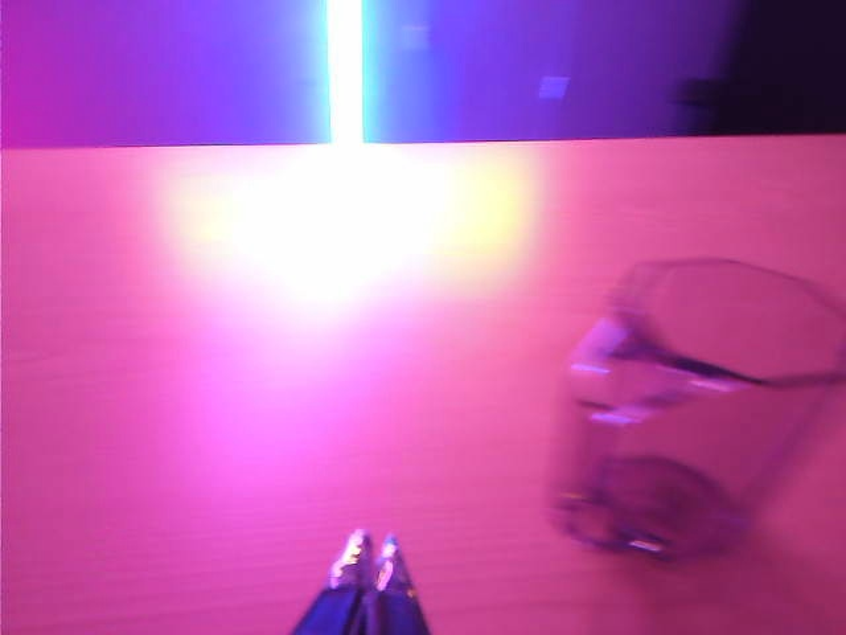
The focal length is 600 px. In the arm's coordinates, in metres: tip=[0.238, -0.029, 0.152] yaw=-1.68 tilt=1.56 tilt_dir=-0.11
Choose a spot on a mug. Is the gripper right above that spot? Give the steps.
Mug: pixel (688, 412)
Where the gripper would land: below the picture
Error right in the picture ≈ 0.087 m
Error up in the picture ≈ 0.086 m
Picture right, in the arm's axes = (cos(yaw), sin(yaw)) = (cos(-1.68), sin(-1.68)) = (-0.109, -0.994)
Picture up, in the arm's axes = (-sin(yaw), cos(yaw)) = (0.994, -0.109)
Move = error right · picture right + error up · picture up = 0.087 · (-0.109, -0.994) + 0.086 · (0.994, -0.109) = (0.076, -0.096) m
Goal = tip + move = (0.238, -0.029) + (0.076, -0.096) = (0.314, -0.125) m
Distance to move = √(0.076² + (-0.096)²) = 0.122 m
Lined up (within 0.02 m)? 0.122 ≥ 0.02, so no
